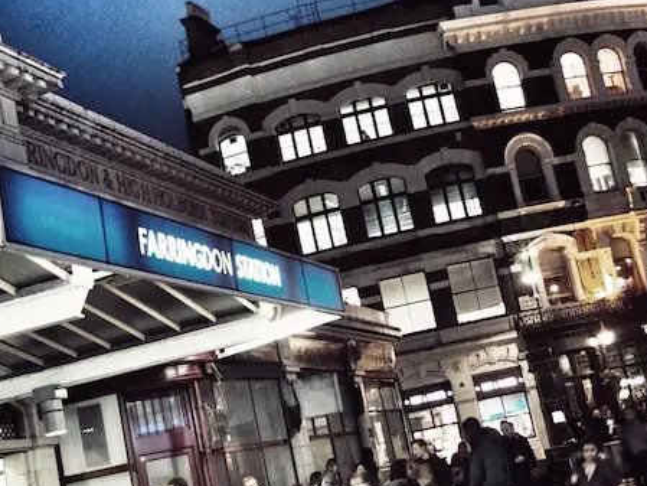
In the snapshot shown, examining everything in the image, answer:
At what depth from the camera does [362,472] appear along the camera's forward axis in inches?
421

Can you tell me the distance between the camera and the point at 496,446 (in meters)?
11.9

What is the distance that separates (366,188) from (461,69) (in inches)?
224

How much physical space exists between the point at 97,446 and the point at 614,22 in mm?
29906

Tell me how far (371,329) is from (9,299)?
1978 cm

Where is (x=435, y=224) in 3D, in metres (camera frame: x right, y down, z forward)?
(4.13, -0.69, 40.59)

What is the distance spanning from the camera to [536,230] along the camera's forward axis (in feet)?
133

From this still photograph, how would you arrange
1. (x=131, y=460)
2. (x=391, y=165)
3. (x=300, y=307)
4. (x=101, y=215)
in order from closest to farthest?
(x=101, y=215)
(x=300, y=307)
(x=131, y=460)
(x=391, y=165)

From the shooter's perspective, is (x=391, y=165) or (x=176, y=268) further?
(x=391, y=165)

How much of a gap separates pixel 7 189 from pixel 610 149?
35.0 meters

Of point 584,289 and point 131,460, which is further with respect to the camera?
point 584,289

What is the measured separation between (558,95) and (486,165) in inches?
152

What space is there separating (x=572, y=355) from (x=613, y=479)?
29.2m

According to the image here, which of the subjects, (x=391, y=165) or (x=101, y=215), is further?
(x=391, y=165)

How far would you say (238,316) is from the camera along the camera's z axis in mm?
16709

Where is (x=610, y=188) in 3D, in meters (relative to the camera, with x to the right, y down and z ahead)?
(10.75, -2.05, 41.54)

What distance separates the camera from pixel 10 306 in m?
11.7

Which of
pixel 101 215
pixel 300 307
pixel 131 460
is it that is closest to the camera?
pixel 101 215

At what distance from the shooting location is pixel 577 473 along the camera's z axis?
12.5 meters

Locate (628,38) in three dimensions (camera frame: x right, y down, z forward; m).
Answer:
(11.77, -7.89, 42.73)

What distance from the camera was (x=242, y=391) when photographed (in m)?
22.5

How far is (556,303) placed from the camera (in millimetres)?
40701

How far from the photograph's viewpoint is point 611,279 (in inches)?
1609
